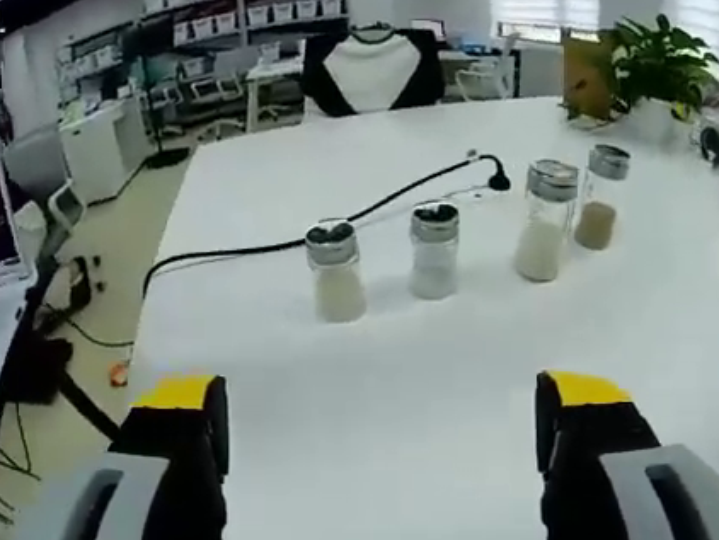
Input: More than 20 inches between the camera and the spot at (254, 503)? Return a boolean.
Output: False
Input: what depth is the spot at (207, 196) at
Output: 24.3 inches
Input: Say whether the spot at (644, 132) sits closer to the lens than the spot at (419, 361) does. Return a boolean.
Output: False
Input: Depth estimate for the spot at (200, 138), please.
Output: 145.1 inches
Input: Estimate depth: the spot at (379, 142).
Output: 30.5 inches
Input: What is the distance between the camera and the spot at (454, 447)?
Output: 9.2 inches
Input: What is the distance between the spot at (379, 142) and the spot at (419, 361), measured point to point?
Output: 23.6 inches
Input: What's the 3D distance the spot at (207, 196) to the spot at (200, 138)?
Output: 146.0 inches
